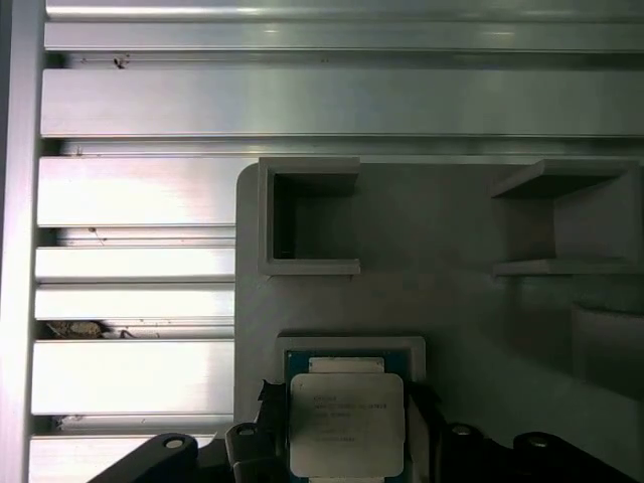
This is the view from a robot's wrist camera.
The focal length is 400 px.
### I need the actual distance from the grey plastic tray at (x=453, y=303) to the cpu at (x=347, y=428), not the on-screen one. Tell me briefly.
Estimated: 0.065 m.

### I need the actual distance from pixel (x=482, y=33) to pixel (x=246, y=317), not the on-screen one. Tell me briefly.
Estimated: 0.164 m.

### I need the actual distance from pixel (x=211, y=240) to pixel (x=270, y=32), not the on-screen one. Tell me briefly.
Estimated: 0.097 m.

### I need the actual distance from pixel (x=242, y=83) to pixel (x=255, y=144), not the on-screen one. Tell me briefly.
Estimated: 0.028 m.

